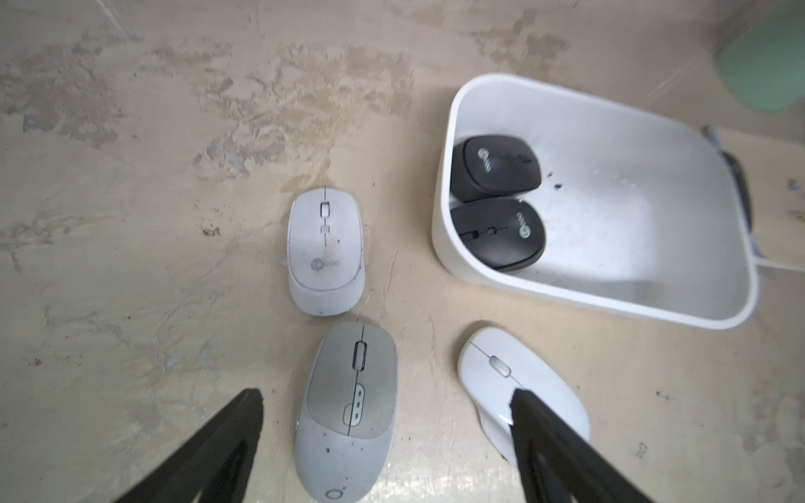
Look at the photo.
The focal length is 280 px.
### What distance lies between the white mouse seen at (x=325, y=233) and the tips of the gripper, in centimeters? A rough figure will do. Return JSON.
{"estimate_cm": 13}

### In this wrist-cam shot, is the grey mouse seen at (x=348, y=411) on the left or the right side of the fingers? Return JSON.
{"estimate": "left"}

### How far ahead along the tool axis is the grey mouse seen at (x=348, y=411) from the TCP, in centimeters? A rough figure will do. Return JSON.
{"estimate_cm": 5}

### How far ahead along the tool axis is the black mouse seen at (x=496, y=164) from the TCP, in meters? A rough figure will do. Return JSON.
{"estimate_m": 0.17}

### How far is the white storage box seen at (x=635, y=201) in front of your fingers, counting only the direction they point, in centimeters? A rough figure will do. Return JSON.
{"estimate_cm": 21}

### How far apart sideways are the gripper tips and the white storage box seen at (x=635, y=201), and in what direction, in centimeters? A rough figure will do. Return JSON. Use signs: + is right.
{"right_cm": 25}

